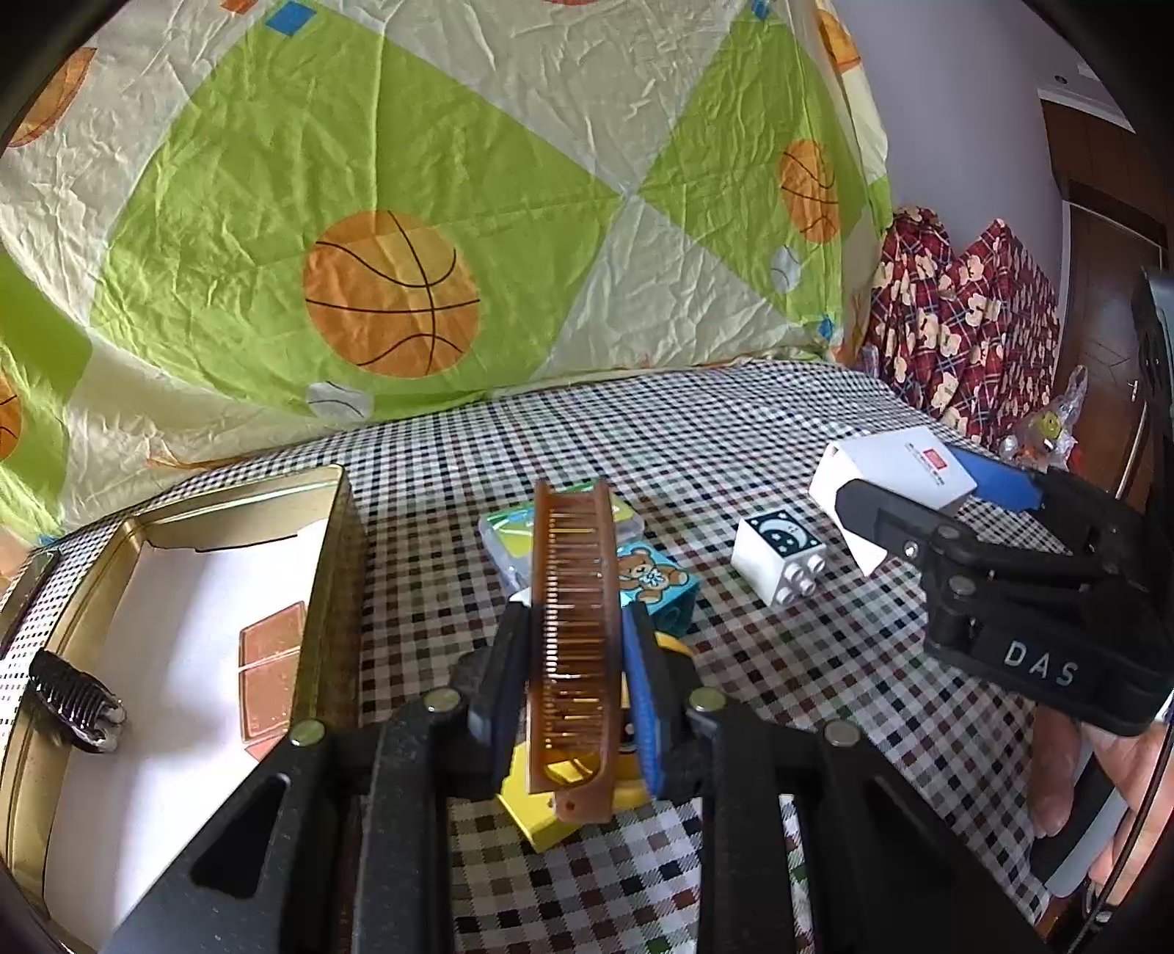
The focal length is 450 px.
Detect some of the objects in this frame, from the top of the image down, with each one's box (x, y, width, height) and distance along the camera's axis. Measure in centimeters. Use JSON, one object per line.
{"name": "clear plastic case", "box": [478, 481, 166, 112], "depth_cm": 22.6}
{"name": "white panda block", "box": [732, 511, 95, 95], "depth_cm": 19.2}
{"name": "teal bear block", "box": [617, 540, 81, 98], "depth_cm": 17.9}
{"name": "brown rectangular compact", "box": [238, 602, 67, 159], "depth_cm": 15.9}
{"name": "yellow toy block", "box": [497, 633, 196, 219], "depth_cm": 10.5}

